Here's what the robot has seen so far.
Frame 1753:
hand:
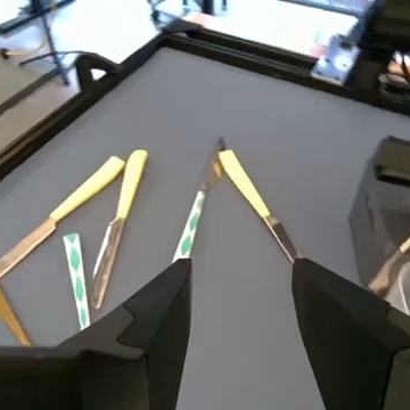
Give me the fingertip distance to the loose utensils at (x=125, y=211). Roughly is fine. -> About 0.33 metres
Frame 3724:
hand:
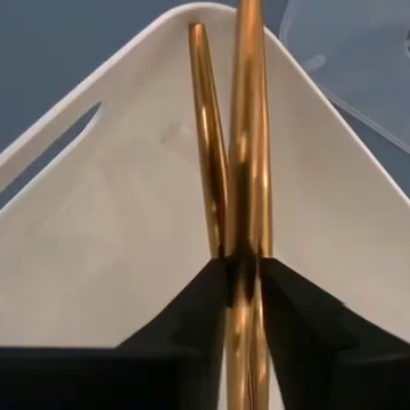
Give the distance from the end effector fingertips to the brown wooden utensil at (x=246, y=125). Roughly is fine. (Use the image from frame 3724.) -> About 0.04 metres
